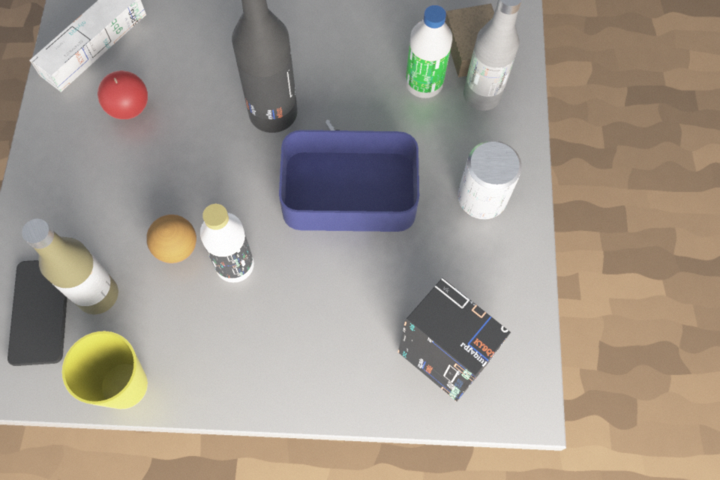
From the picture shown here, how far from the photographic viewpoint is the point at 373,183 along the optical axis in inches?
45.61

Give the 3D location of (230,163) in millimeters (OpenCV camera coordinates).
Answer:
(-195, -115, 1171)

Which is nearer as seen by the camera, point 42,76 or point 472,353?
point 472,353

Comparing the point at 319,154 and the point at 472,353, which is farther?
the point at 319,154

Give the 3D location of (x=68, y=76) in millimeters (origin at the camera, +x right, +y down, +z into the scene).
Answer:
(-452, -254, 1205)

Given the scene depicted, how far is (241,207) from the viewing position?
3.755ft

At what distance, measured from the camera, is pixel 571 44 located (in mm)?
2039

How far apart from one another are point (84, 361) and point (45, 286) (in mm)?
163

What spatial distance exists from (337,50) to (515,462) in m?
0.94

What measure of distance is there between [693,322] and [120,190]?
1.29m

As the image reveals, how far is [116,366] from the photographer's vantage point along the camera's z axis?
3.444ft

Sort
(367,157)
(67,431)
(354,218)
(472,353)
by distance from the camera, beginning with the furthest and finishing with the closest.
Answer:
(67,431), (367,157), (354,218), (472,353)

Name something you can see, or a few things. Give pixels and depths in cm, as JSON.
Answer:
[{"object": "phone", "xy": [36, 319], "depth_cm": 106.9}]

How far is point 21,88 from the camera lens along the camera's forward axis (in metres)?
1.97

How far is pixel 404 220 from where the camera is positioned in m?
1.10

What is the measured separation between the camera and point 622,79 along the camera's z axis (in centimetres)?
200.1

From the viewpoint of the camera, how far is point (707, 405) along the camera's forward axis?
169.1 centimetres
